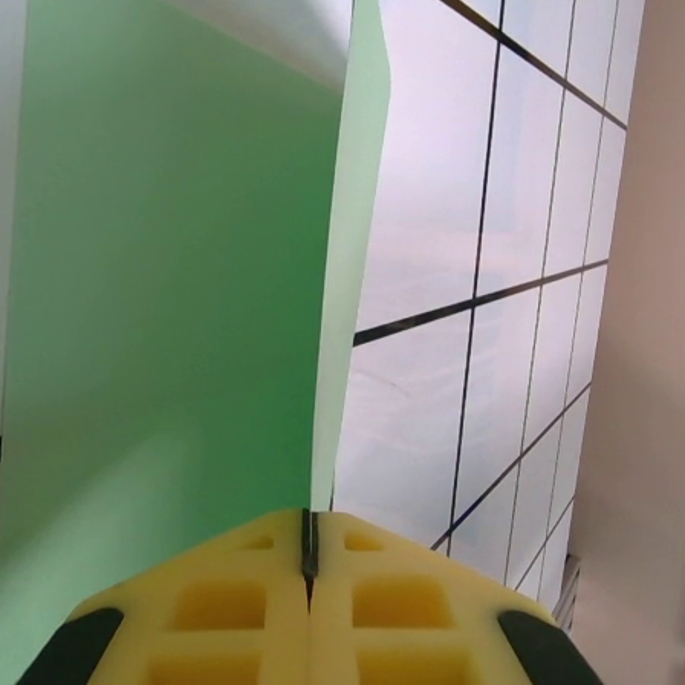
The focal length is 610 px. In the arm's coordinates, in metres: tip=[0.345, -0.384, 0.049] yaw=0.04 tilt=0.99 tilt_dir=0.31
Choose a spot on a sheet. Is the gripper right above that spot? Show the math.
Sheet: pixel (167, 334)
Going straight down, the gripper lands at: (148, 477)
Offset right in the image ≈ 0.007 m
Offset up in the image ≈ 0.027 m
Image right, in the arm's axes = (cos(yaw), sin(yaw)) = (cos(0.04), sin(0.04)) = (0.999, 0.040)
Image up, in the arm's axes = (-sin(yaw), cos(yaw)) = (-0.040, 0.999)
Move = offset right × image right + offset up × image up = 0.007 × (0.999, 0.040) + 0.027 × (-0.040, 0.999) = (0.006, 0.027) m
Goal = tip + move = (0.345, -0.384) + (0.006, 0.027) = (0.351, -0.357) m
Length of the move = √(0.006² + 0.027²) = 0.028 m
Lined up (within 0.02 m)? 0.028 ≥ 0.02, so no
